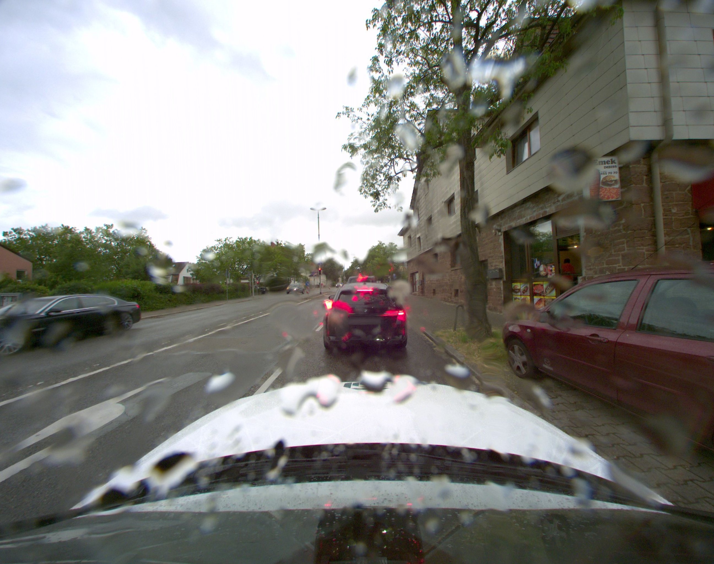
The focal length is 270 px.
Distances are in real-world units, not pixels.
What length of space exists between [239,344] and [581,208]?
8901mm

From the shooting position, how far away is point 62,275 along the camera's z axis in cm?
3368

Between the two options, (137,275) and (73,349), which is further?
(137,275)

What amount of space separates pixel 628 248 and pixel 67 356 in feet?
40.3

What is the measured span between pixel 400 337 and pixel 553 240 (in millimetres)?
7464

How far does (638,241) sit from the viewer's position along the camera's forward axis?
5.26 metres

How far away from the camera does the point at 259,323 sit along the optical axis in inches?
399

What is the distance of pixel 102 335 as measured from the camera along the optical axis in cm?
910

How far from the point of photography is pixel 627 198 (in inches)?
210

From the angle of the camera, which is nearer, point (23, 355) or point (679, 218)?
point (679, 218)

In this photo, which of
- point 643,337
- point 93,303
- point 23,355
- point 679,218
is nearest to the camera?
point 643,337

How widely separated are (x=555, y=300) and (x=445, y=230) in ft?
40.6

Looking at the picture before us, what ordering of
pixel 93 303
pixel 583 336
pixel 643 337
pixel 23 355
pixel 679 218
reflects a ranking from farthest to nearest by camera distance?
pixel 93 303 > pixel 23 355 > pixel 679 218 > pixel 583 336 > pixel 643 337

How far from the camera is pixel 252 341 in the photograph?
274 inches

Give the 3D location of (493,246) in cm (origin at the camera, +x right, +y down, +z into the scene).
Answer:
(514, -130, 1043)

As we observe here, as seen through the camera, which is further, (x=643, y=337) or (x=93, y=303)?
(x=93, y=303)

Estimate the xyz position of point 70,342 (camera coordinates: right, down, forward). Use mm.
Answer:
(-8555, 1815, 7834)

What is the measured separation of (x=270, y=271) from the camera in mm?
55255

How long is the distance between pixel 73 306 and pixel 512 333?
1349cm

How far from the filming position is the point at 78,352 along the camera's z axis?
6490 millimetres

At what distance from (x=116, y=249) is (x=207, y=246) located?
17087 mm

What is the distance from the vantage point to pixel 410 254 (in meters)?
24.4

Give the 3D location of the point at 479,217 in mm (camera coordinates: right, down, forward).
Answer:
(4821, -2555, 10936)
